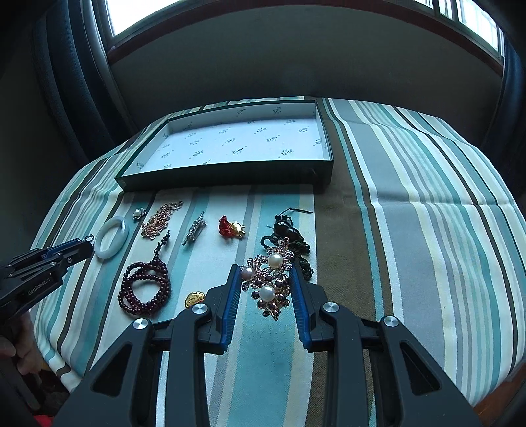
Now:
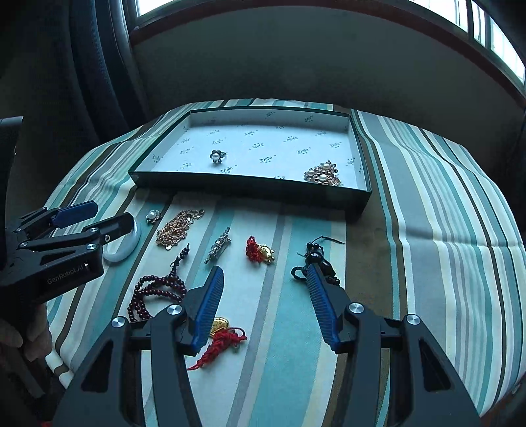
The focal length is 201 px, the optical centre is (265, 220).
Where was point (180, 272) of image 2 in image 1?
[163, 256]
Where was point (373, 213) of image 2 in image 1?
[341, 183]
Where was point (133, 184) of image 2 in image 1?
[121, 190]
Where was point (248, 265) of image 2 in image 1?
[222, 241]
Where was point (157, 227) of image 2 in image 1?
[143, 221]
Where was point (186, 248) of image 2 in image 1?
[167, 234]
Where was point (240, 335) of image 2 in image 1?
hidden
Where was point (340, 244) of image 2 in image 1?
[309, 213]
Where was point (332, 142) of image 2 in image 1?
[301, 127]
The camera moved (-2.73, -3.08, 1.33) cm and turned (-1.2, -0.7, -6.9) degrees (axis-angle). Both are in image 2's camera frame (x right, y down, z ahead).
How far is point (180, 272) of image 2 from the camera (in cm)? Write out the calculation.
Match in image 1: (163, 256)
Lens distortion: too large to triangulate
Depth: about 18.6 cm
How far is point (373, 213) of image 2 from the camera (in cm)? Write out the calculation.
Match in image 1: (341, 183)
Lens distortion: too large to triangulate
Depth: about 21.3 cm
